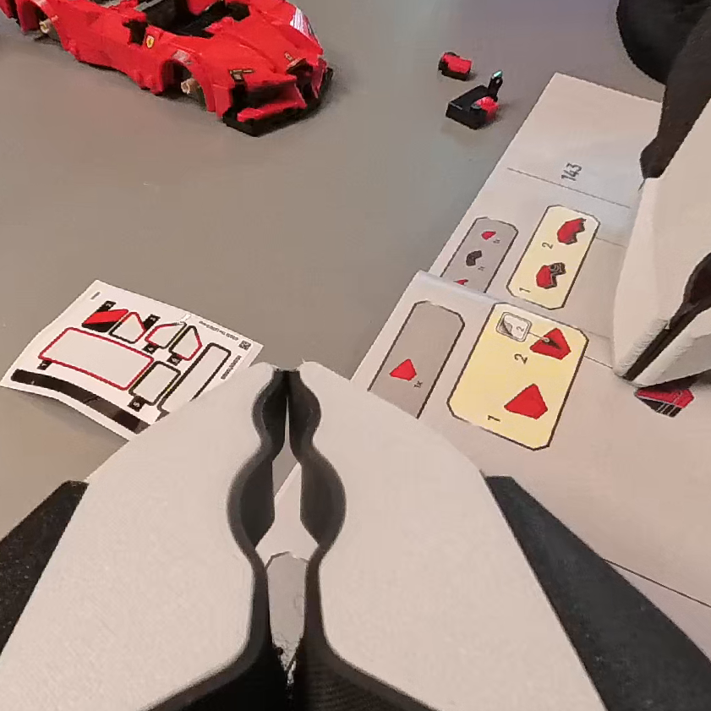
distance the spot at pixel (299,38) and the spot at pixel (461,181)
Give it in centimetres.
10.0 cm
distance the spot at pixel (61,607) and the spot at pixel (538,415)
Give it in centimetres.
15.8 cm
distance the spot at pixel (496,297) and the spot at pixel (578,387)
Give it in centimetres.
4.7 cm
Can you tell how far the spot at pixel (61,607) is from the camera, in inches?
2.8 in
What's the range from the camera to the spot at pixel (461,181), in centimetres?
29.4 cm
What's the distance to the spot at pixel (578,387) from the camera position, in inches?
8.4 in
